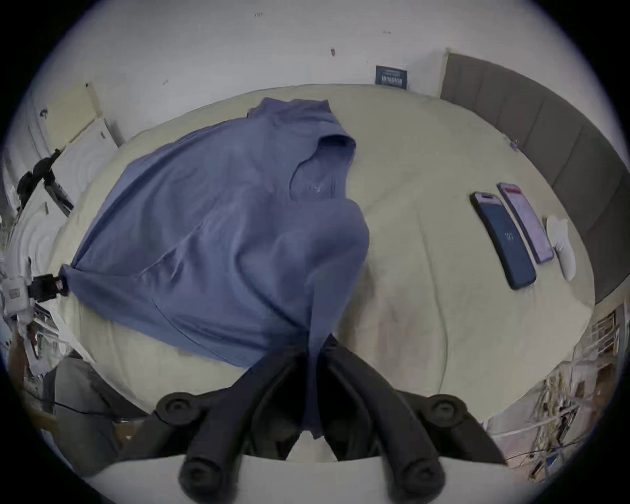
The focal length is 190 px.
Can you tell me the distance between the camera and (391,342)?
0.126 m

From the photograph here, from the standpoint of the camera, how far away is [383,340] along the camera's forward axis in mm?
128

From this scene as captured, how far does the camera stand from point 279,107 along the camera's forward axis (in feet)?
1.068

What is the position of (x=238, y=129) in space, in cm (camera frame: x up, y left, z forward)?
(23.0, 14.4, 28.1)

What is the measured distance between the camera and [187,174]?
23.6 centimetres

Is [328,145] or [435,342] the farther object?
[328,145]

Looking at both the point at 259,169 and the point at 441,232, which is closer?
the point at 441,232

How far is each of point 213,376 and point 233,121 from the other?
0.441 metres

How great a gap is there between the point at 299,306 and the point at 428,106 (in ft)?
2.353

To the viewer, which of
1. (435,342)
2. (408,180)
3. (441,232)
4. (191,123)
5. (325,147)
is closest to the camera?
(435,342)

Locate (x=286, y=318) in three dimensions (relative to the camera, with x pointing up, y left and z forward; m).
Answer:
(-0.050, 0.021, 0.134)

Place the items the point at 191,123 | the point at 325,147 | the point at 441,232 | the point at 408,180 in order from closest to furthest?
1. the point at 441,232
2. the point at 408,180
3. the point at 325,147
4. the point at 191,123

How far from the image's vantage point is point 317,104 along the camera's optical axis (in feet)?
1.082

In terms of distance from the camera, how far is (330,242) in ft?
0.524

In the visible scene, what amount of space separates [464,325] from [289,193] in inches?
8.86

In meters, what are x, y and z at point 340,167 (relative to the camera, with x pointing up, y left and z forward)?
(0.111, -0.033, 0.227)

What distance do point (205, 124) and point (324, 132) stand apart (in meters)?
0.436

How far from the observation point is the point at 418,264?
0.517 ft

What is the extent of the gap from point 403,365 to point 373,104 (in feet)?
1.942

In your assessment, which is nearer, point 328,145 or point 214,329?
point 214,329

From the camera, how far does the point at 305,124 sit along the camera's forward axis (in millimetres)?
278

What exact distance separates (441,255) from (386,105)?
487 millimetres

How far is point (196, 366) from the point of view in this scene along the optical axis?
0.131 m
